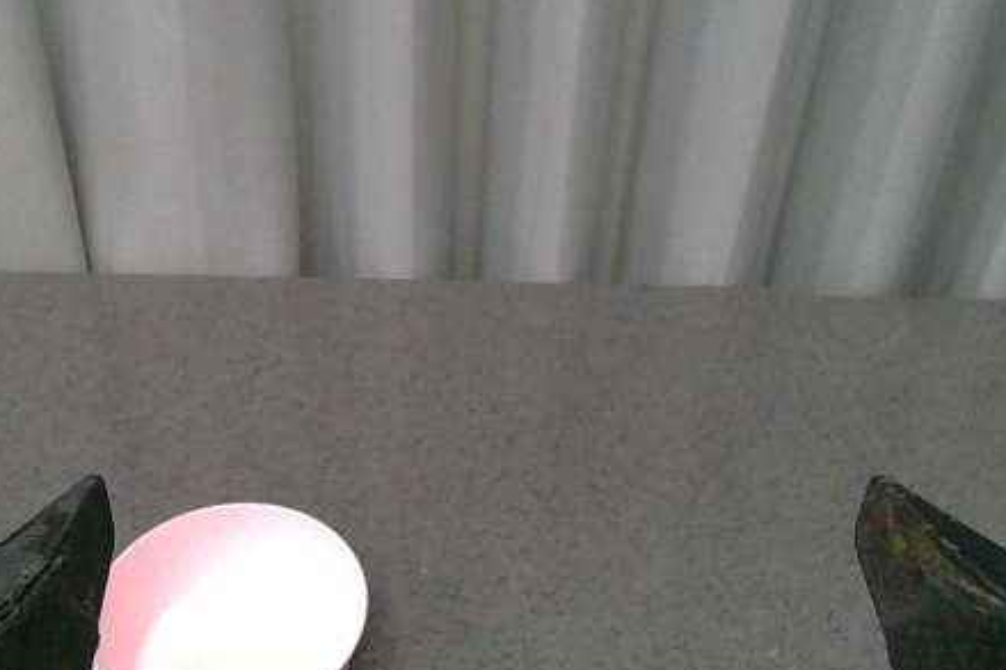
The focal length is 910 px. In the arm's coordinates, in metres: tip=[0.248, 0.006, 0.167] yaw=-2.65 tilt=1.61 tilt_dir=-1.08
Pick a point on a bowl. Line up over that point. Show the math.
Bowl: at (232, 629)
Spot straight below the gripper: below the image
Offset right in the image ≈ -0.092 m
Offset up in the image ≈ 0.233 m
Image right, in the arm's axes = (cos(yaw), sin(yaw)) = (cos(-2.65), sin(-2.65)) = (-0.882, -0.472)
Image up, in the arm's axes = (-sin(yaw), cos(yaw)) = (0.472, -0.882)
Move = offset right × image right + offset up × image up = -0.092 × (-0.882, -0.472) + 0.233 × (0.472, -0.882) = (0.191, -0.162) m
Target = tip + move = (0.248, 0.006) + (0.191, -0.162) = (0.439, -0.156) m
Length of the move = √(0.191² + (-0.162)²) = 0.250 m
Lined up before the move (within 0.02 m)? 0.250 ≥ 0.02, so no
